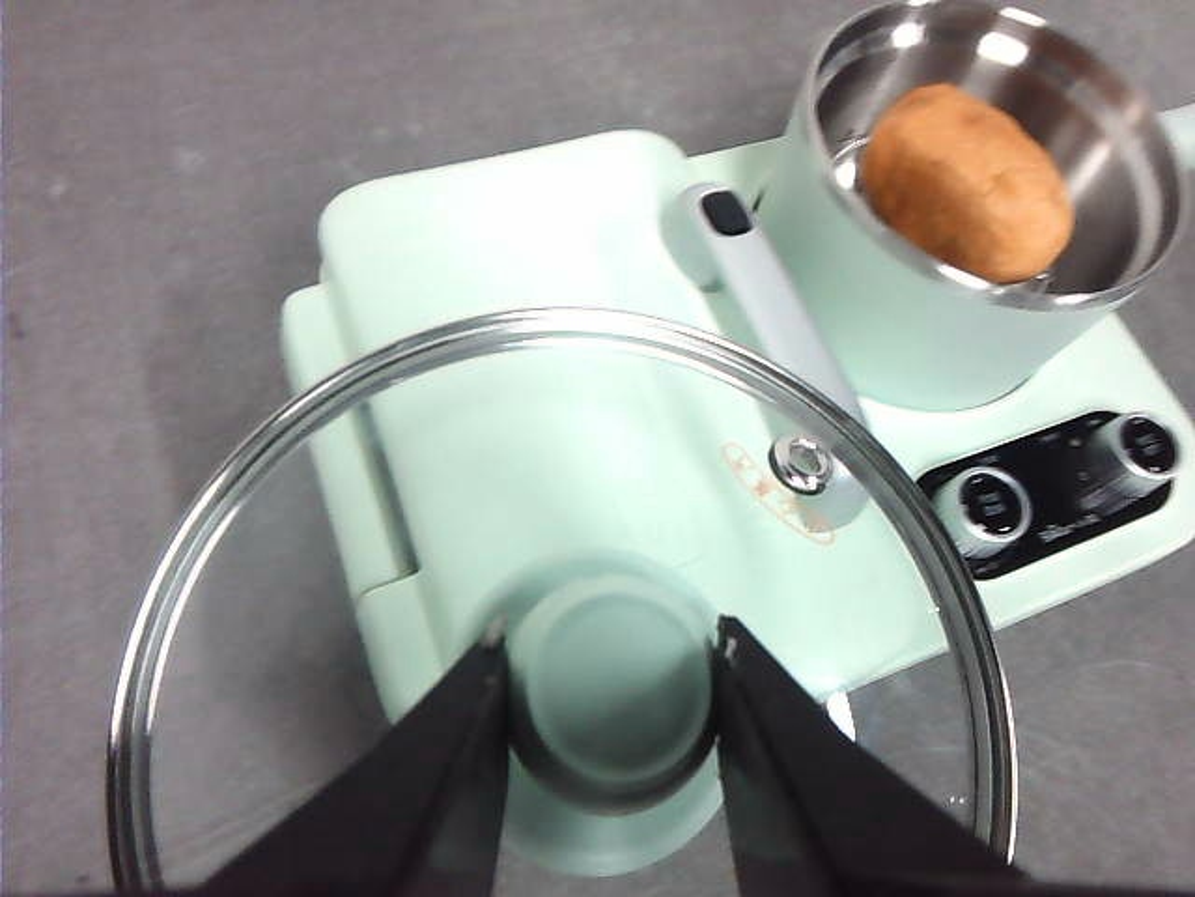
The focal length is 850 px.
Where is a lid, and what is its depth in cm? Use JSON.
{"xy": [611, 486], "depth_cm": 30.6}
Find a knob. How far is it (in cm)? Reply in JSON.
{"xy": [984, 509], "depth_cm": 33.6}
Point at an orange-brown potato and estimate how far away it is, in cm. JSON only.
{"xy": [956, 176], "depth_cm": 33.3}
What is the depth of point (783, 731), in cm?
8.9
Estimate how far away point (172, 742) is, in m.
0.332
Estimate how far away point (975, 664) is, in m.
0.162
